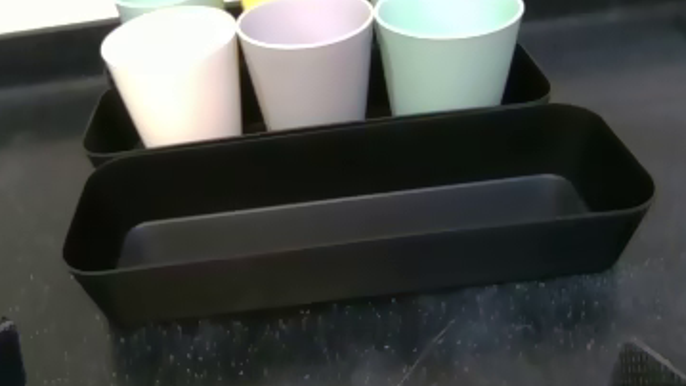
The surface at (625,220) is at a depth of 275 millimeters.
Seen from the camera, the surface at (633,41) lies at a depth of 477 millimeters.
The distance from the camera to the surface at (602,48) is 471 millimeters.
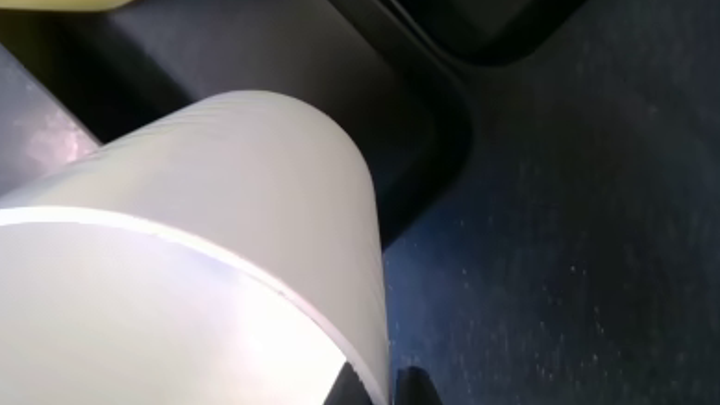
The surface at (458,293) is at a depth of 230 millimeters.
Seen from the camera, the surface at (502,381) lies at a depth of 236 millimeters.
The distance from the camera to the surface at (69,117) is 220 millimeters.
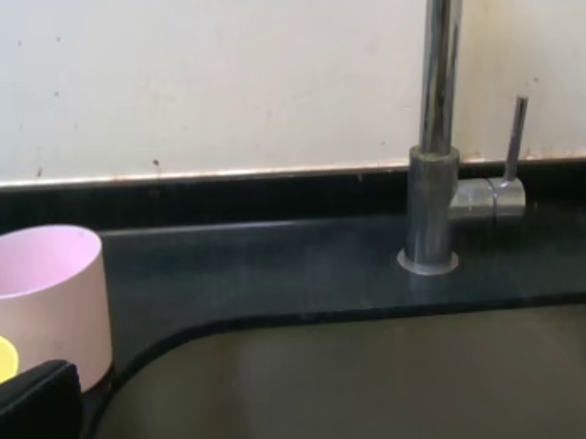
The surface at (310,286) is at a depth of 390 millimeters.
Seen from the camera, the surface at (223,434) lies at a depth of 380 millimeters.
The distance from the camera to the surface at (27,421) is 85 millimeters.
